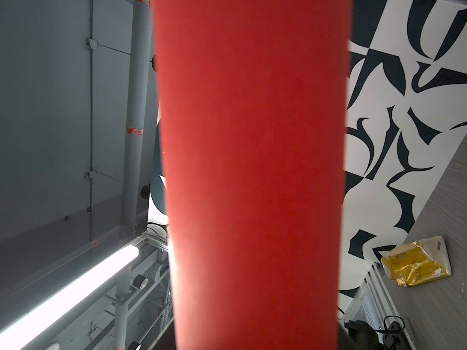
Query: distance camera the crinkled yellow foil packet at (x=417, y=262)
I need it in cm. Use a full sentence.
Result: The crinkled yellow foil packet at (x=417, y=262) has a depth from the camera of 48.3 cm.
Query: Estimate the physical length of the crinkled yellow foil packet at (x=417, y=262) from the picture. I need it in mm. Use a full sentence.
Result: The longest side of the crinkled yellow foil packet at (x=417, y=262) is approximately 148 mm.
